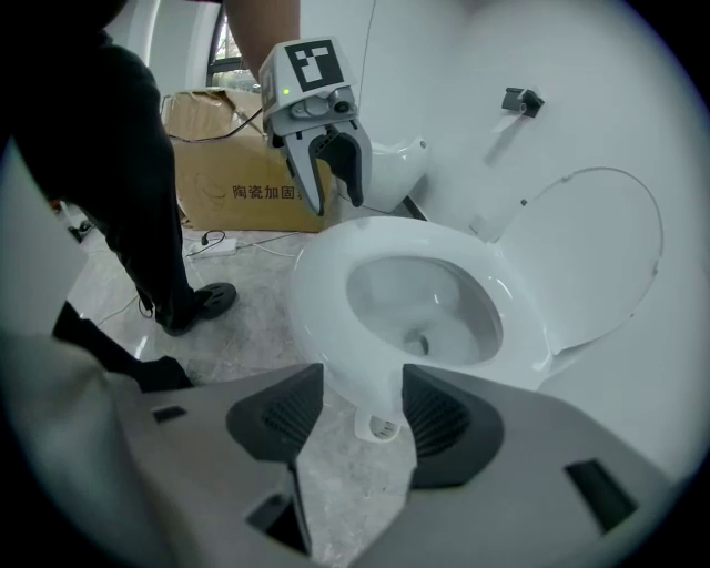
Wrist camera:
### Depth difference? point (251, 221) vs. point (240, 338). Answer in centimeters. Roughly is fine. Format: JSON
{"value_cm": 25}

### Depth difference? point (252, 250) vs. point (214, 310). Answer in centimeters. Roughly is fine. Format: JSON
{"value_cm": 23}

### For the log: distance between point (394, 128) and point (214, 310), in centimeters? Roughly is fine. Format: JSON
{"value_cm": 177}

